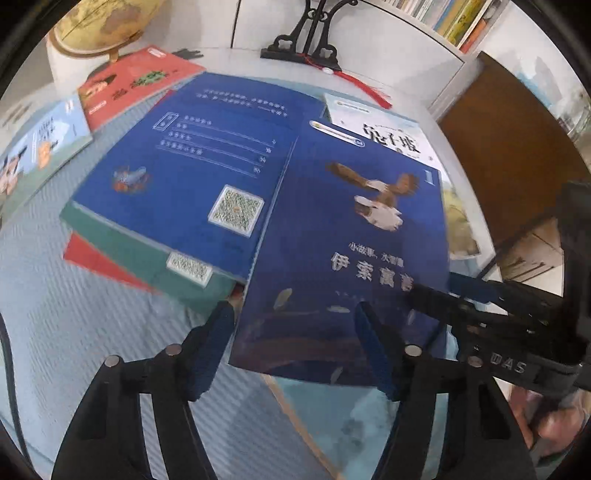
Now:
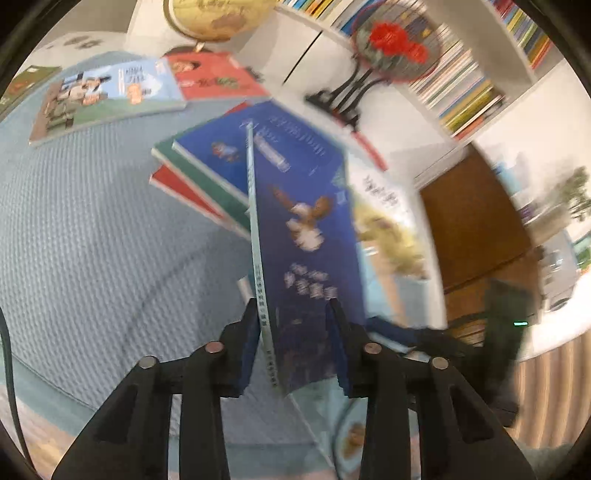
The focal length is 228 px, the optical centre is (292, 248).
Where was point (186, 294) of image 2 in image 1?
hidden
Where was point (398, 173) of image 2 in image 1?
[408, 107]
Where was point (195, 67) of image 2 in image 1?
[110, 82]
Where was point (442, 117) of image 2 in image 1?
[437, 29]
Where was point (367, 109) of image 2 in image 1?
[343, 40]
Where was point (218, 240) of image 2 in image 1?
[143, 318]
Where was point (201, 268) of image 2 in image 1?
hidden
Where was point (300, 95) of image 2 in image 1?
[254, 54]
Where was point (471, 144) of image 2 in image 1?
[482, 55]
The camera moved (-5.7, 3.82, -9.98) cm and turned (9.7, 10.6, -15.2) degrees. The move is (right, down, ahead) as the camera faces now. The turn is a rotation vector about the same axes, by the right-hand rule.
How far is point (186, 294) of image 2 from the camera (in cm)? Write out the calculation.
In image 1: hidden, so can't triangulate
Depth ≈ 15.3 cm
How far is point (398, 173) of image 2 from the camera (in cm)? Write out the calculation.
In image 1: (408, 107)
Lens distortion: too large to triangulate
Depth ≈ 53.3 cm
